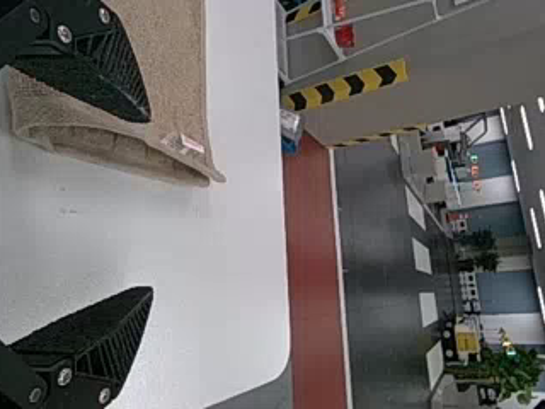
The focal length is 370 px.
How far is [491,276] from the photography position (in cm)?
1280.0

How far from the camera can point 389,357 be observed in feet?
13.214

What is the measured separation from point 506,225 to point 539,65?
41.718ft

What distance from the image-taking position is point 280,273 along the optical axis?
0.431m

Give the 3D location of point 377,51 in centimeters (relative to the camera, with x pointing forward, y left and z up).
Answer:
(211.7, -61.3, 89.1)

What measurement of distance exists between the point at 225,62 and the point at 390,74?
191.5 centimetres

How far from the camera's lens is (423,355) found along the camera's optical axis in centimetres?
562.7

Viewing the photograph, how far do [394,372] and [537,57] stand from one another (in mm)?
3473

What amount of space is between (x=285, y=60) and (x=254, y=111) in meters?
2.086

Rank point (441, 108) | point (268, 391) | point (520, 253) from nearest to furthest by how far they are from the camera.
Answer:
point (268, 391) → point (441, 108) → point (520, 253)

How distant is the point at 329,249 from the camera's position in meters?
3.040

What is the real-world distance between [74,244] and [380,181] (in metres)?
5.030

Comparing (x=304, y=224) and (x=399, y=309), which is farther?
(x=399, y=309)

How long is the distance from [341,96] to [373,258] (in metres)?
2.384

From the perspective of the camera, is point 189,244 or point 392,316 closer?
point 189,244

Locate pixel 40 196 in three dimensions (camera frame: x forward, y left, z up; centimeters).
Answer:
(21.2, 12.9, 0.4)

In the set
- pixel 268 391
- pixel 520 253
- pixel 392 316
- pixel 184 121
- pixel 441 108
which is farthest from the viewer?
pixel 520 253

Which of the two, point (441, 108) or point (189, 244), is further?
point (441, 108)

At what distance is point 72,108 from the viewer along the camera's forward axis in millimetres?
205

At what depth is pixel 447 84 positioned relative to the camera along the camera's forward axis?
2.153 meters

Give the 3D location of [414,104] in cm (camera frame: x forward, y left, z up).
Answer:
(237.8, -93.8, 65.7)

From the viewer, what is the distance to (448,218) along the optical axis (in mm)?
12674

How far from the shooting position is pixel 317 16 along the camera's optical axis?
7.857 feet
